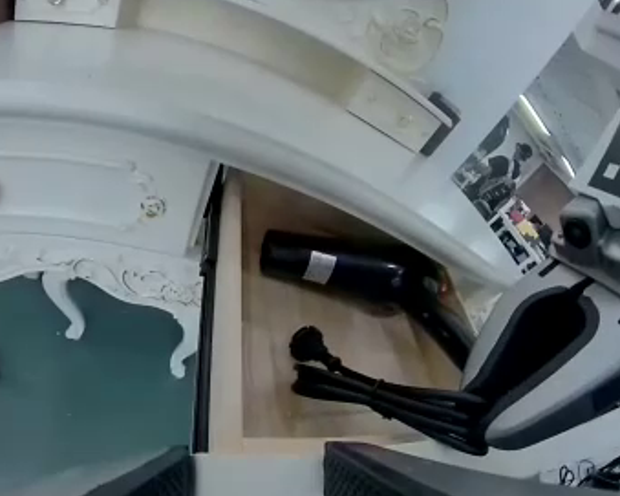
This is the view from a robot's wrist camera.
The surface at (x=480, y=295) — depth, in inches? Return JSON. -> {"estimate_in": 16.4}
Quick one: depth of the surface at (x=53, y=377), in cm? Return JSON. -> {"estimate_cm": 48.8}
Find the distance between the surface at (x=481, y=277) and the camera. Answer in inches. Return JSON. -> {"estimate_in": 12.8}
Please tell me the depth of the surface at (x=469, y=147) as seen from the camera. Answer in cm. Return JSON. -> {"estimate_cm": 74.8}
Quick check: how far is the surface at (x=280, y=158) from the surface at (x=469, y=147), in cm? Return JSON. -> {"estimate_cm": 74.0}
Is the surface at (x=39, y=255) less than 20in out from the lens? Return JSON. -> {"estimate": true}
